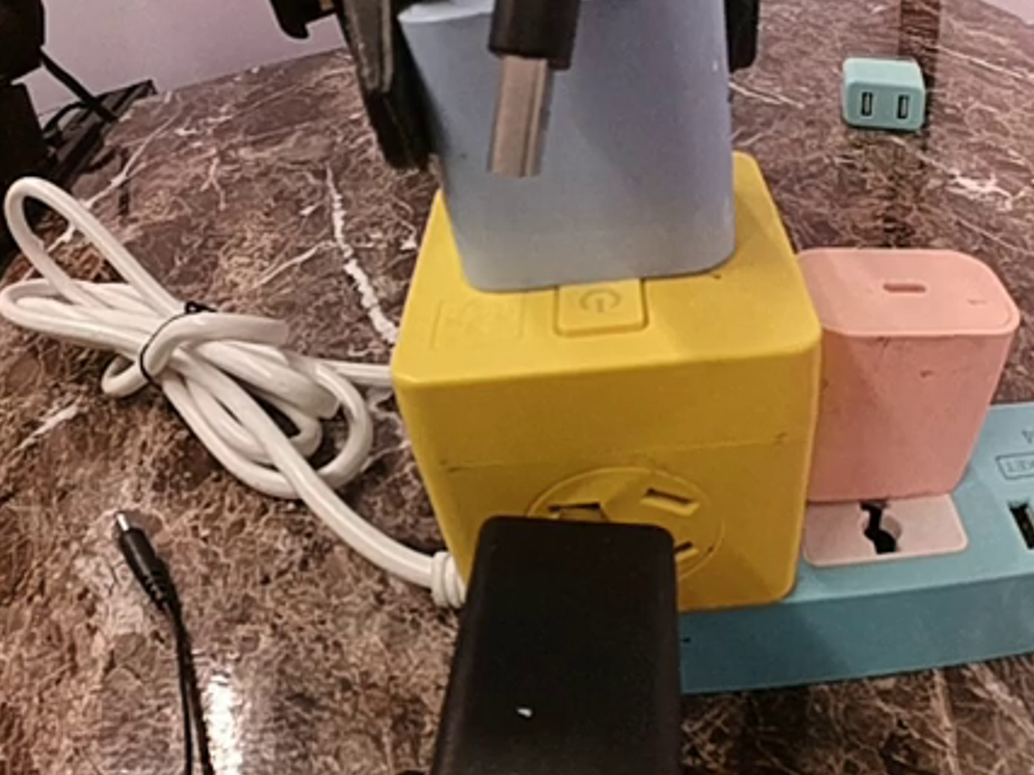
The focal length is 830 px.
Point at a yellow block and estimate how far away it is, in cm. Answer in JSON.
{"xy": [655, 400], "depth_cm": 10.8}
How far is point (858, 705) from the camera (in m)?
0.154
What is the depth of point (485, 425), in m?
0.111
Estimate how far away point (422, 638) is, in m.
0.181
